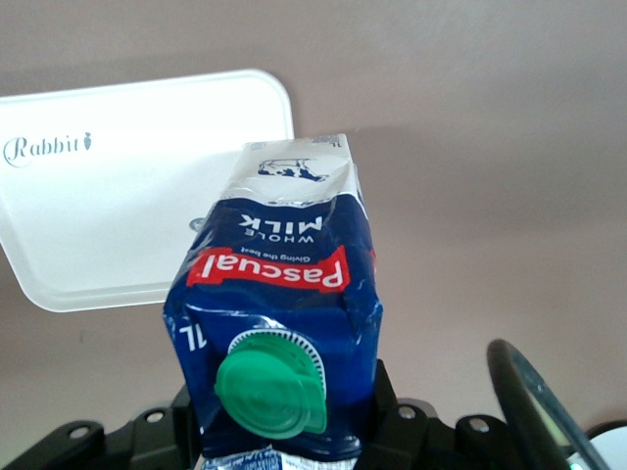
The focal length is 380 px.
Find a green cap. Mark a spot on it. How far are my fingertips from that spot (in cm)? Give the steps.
Where the fingertips would meet: at (290, 374), depth ≈ 16.4 cm
Green cap: at (268, 381), depth ≈ 11.3 cm
Forward = object depth - fingertip depth = 11.3 - 16.4 = -5.1 cm
Right of the fingertips ≈ -0.3 cm
Down from the fingertips ≈ -1.6 cm
Straight-line distance = √(forward² + right² + down²) = √((-5.1)² + (-0.3)² + (-1.6)²) = 5.4 cm
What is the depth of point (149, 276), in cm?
41.5
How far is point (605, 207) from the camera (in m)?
0.401
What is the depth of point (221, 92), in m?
0.341
